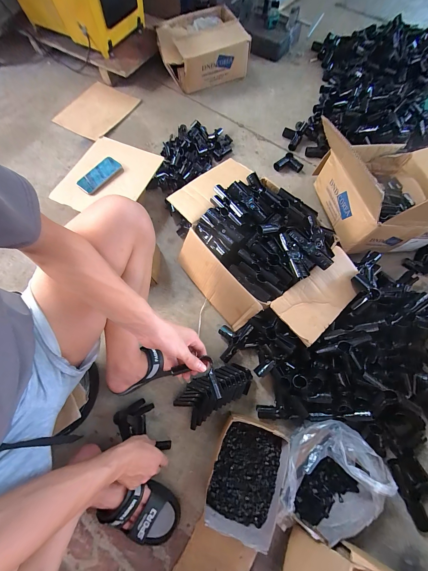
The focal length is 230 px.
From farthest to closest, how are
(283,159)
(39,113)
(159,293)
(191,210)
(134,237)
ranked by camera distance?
(39,113) → (283,159) → (159,293) → (191,210) → (134,237)

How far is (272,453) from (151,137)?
1.173 metres

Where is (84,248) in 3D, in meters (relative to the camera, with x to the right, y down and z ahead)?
(-0.211, -0.060, 0.372)

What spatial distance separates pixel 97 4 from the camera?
2.989ft

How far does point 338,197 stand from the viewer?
70.1cm

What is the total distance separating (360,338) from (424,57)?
4.362ft

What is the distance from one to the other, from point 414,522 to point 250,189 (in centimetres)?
91.9

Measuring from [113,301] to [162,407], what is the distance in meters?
0.394

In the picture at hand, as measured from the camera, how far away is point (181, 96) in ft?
3.362

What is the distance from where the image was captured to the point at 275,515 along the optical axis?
482 millimetres

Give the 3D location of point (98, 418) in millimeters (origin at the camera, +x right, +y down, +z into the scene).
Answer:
(-305, 351, 601)

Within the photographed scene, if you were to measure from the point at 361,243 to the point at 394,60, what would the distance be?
1.021 m

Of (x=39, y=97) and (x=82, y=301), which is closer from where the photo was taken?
(x=82, y=301)

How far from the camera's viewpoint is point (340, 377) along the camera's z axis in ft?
1.815

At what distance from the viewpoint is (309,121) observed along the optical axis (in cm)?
89.9

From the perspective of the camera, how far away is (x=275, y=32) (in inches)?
44.04

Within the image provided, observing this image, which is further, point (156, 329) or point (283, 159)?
point (283, 159)

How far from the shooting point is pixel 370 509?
487 millimetres

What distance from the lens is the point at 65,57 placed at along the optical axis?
1171mm

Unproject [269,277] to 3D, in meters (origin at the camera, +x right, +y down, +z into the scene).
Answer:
(0.140, -0.021, 0.575)

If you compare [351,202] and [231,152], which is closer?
[351,202]

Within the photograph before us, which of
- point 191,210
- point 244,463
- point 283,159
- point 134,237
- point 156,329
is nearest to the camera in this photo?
point 156,329

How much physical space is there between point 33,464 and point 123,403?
0.796ft
